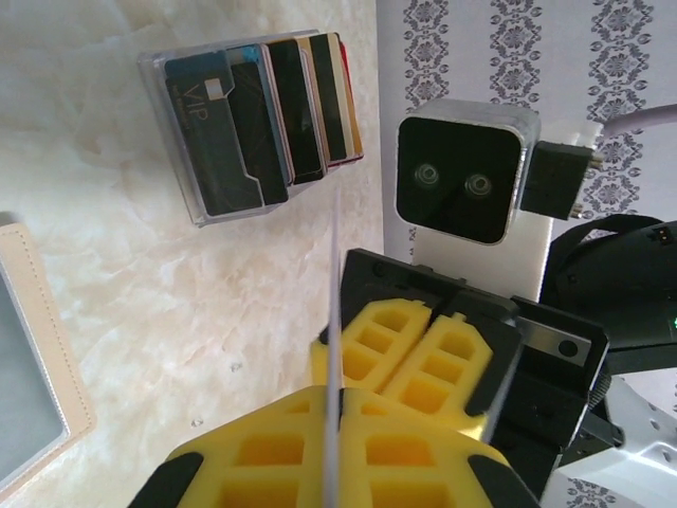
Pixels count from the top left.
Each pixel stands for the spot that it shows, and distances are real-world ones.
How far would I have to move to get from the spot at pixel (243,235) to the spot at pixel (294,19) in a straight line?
About 22.7 cm

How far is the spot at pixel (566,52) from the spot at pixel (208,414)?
About 66.7 cm

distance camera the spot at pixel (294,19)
About 40.0 cm

